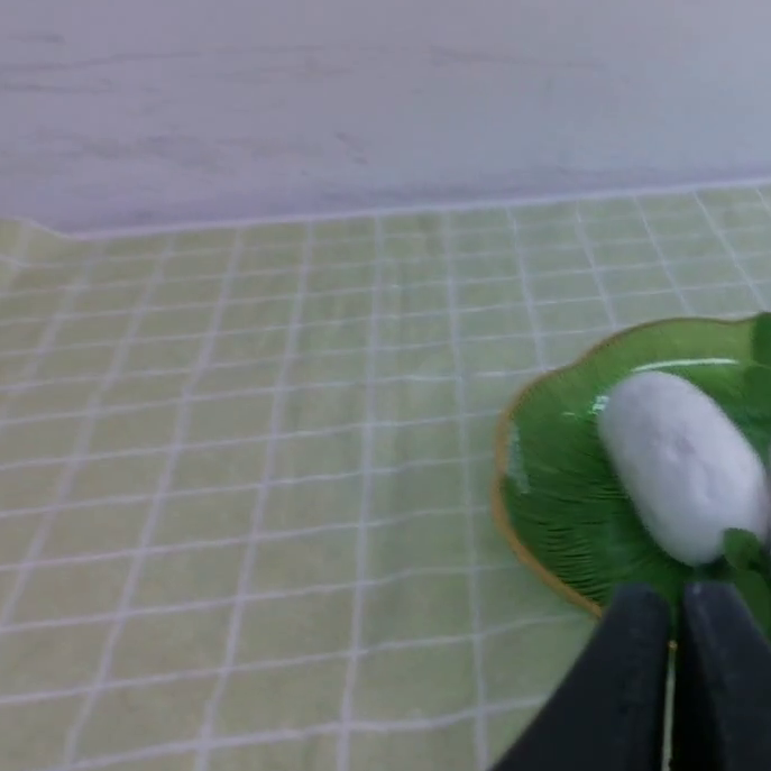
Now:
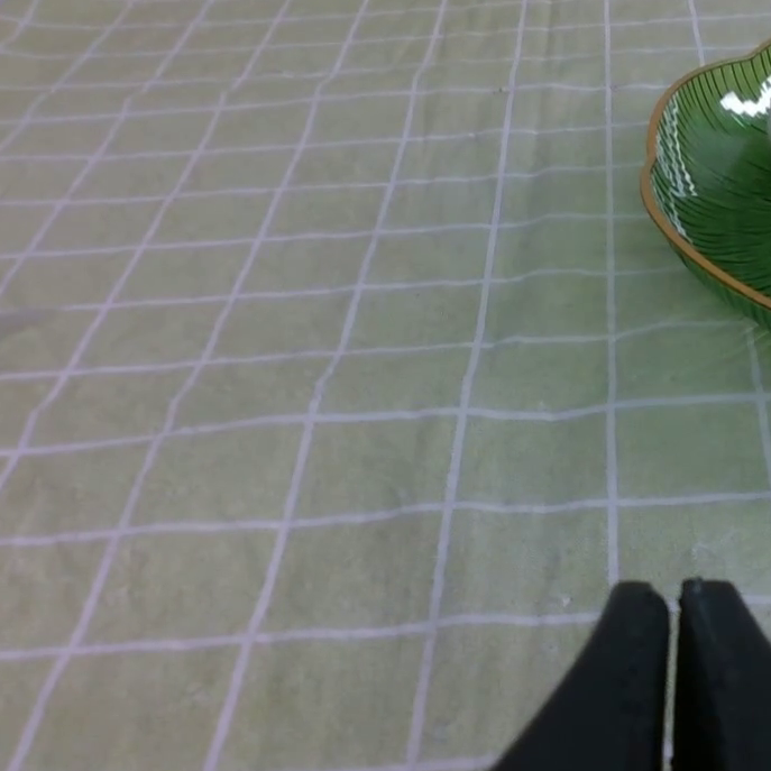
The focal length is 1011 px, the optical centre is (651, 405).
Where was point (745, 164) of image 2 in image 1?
[582, 455]
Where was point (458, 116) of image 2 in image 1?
[324, 409]
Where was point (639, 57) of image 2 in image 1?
[486, 343]
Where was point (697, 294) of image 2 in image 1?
[548, 587]
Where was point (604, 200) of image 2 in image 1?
[462, 493]
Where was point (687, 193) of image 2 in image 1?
[533, 492]
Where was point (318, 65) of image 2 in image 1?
[186, 358]
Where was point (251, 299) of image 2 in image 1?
[137, 618]
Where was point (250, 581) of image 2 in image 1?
out of view
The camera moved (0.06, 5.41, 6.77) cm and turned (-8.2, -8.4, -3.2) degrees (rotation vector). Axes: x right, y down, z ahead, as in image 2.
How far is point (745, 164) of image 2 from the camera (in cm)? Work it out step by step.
Same point in image 1: (582, 455)
Lens distortion: small
Corrected for the turn = (582, 455) rotated by (8.2, 8.4, 3.2) degrees = (732, 310)
Disparity in y = 310 - 164 = 146 px
Pixels from centre = 310 - 405 = -95 px
Depth = (focal length * move down - pixels from centre * move ahead) / disparity = (1011 * 5.41 - (-95) * 6.77) / 146 = (5469.51 - (-643.15)) / 146 = 6112.66 / 146 = 41.9 cm
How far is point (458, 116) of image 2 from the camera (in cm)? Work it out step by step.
Same point in image 1: (324, 409)
Lens distortion: small
Corrected for the turn = (324, 409) rotated by (8.2, 8.4, 3.2) degrees = (483, 252)
Disparity in y = 252 - 116 = 136 px
Pixels from centre = 252 - 405 = -153 px
Depth = (focal length * move down - pixels from centre * move ahead) / disparity = (1011 * 5.41 - (-153) * 6.77) / 136 = (5469.51 - (-1035.81)) / 136 = 6505.32 / 136 = 47.8 cm
